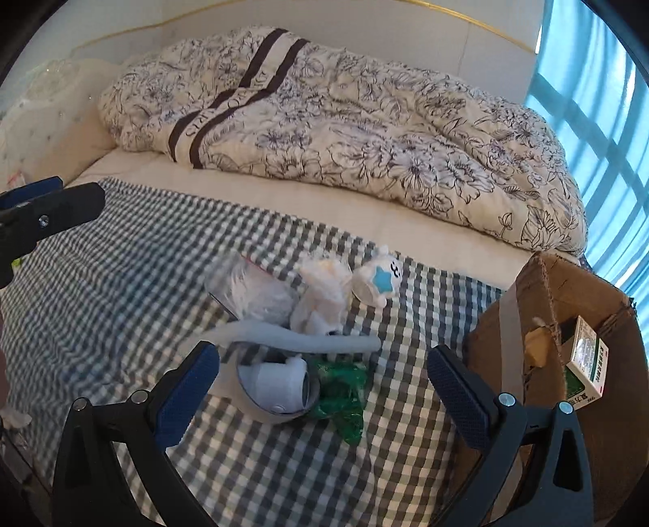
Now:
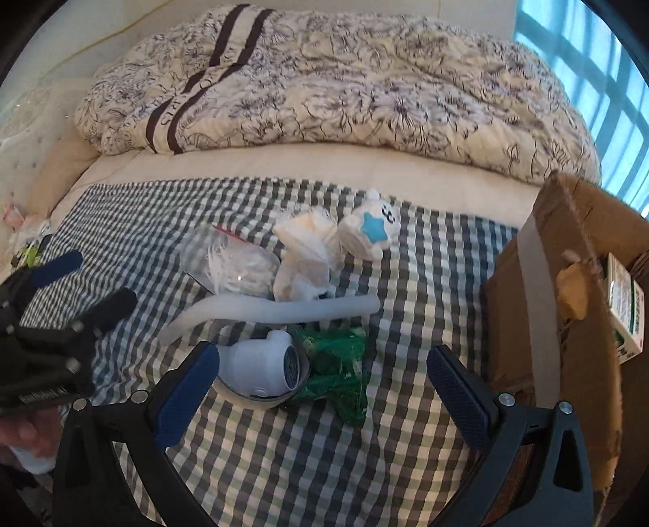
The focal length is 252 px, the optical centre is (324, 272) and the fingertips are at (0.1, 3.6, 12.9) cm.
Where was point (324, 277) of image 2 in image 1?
[336, 316]
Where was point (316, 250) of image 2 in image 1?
[335, 293]
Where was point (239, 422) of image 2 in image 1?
[248, 434]
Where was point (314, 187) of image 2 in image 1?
[330, 232]
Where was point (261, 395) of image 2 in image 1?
[278, 411]
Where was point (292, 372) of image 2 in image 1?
[304, 394]
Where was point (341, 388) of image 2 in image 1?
[347, 410]
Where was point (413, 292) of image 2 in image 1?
[408, 337]
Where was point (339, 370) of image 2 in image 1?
[349, 395]
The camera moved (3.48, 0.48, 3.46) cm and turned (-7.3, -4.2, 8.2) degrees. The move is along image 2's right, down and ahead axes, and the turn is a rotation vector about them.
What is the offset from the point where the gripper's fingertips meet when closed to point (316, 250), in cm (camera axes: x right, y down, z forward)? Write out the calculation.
In image 1: (335, 293)
Lens distortion: small
With the camera's turn undone = (335, 293) rotated by (7.3, 4.2, -8.2) degrees = (354, 258)
Shift in x = 354 - 316 = 38 px
Pixels from centre = 354 - 324 = 30 px
Depth = (focal length * move right - pixels from centre * move ahead) / shift = (252 * 3.48 - 30 * 3.46) / 38 = (876.96 - 103.8) / 38 = 773.16 / 38 = 20.3 cm
Right of the camera = (x - centre x) * depth / focal length = (316 - 324) * 20.3 / 252 = -0.6 cm
Down from the camera = (y - centre y) * depth / focal length = (250 - 272) * 20.3 / 252 = -1.8 cm
From the fingertips = (right, down, depth) - fingertips = (-0.6, -1.8, 20.3) - (0.1, 3.6, 12.9) = (-0.7, -5.4, 7.4) cm
Between the fingers? no
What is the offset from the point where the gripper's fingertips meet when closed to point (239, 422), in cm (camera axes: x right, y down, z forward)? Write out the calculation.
In image 1: (248, 434)
Lens distortion: too large to triangulate
Depth by eye: about 17.3 cm
Right of the camera: about -7.0 cm
Down from the camera: about 12.5 cm
From the fingertips = (right, down, depth) - fingertips = (-7.0, 12.5, 17.3) - (0.1, 3.6, 12.9) = (-7.1, 8.9, 4.4) cm
Between the fingers? no
